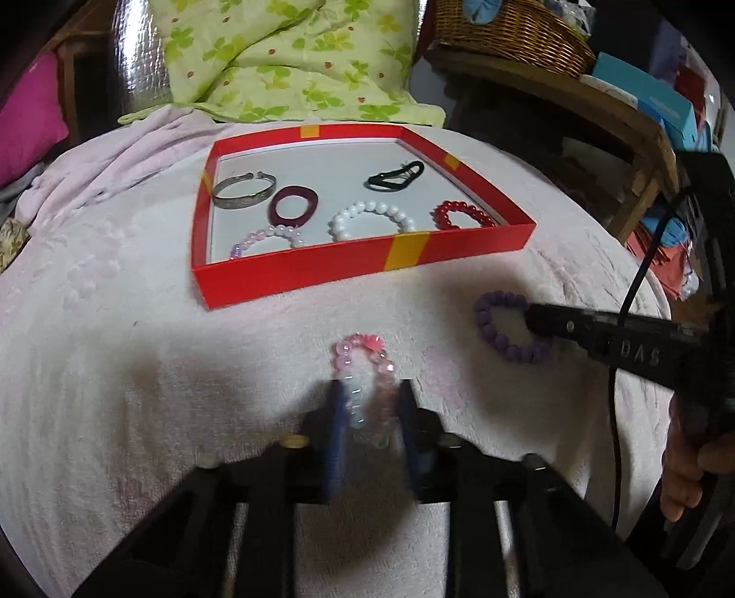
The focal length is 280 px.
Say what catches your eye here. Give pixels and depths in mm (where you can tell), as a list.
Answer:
- green floral quilt (285,60)
- red tray (367,267): 174 mm
- purple bracelet (507,326)
- maroon ring (294,207)
- basket (510,36)
- white bead bracelet (372,221)

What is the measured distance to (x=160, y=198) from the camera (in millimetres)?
230

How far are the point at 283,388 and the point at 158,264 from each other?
0.482ft

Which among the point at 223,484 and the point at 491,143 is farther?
the point at 491,143

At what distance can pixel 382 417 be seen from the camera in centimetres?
12.4

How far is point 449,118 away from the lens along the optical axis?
2.988 feet

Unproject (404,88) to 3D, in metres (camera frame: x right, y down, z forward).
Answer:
(0.119, -0.724, 0.679)

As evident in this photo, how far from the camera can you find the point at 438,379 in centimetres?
13.9

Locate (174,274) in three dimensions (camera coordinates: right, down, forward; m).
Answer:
(-0.138, -0.030, 0.167)

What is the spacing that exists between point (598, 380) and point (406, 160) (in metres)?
0.316

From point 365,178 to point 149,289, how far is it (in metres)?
0.222

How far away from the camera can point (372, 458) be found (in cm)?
11.2

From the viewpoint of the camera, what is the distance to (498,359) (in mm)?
151

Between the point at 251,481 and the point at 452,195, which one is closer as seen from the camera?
the point at 251,481

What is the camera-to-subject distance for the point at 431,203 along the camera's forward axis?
24.8 centimetres

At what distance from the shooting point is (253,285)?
14.9 centimetres

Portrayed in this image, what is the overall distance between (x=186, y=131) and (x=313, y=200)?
13.86 inches

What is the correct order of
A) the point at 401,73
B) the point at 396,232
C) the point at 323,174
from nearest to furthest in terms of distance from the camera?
the point at 396,232 < the point at 323,174 < the point at 401,73
